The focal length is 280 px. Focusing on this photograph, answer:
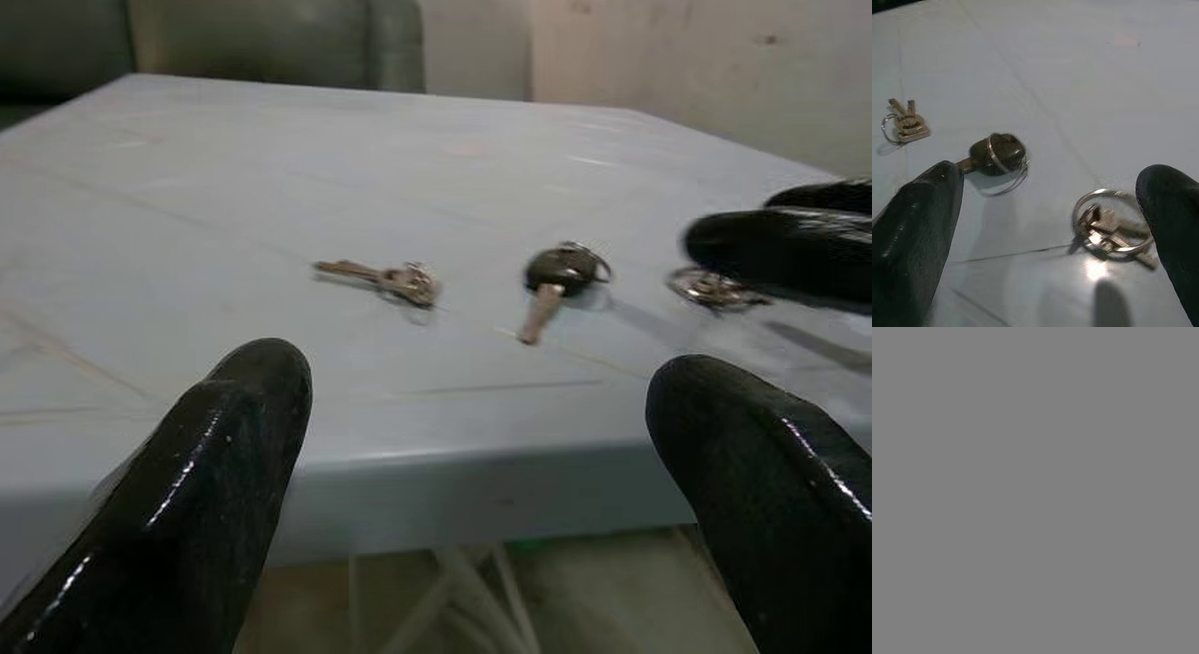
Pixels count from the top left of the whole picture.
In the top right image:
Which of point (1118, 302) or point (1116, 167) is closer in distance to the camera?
point (1118, 302)

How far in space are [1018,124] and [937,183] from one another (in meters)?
0.12

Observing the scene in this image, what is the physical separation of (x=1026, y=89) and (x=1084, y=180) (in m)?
0.11

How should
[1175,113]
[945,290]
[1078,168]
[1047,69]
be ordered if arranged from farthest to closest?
[1047,69] > [1175,113] > [1078,168] > [945,290]

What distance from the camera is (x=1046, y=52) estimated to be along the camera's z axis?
30.1cm

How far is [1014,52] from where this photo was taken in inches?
11.65

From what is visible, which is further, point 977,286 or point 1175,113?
point 1175,113

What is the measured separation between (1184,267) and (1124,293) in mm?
42

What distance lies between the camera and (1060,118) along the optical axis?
0.664 ft

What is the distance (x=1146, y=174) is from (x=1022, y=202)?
6.8 centimetres

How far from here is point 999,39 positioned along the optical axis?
32.6cm

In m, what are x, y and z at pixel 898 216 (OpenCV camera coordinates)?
(-0.032, 0.012, 0.063)

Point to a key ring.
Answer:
(1109, 229)

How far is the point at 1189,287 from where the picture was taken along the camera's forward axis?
0.07 metres

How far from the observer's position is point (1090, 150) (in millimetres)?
175

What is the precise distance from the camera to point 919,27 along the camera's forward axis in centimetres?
35.7

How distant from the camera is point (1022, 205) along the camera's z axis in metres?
0.14

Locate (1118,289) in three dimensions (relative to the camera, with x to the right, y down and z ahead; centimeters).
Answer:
(3.4, 5.2, 11.4)
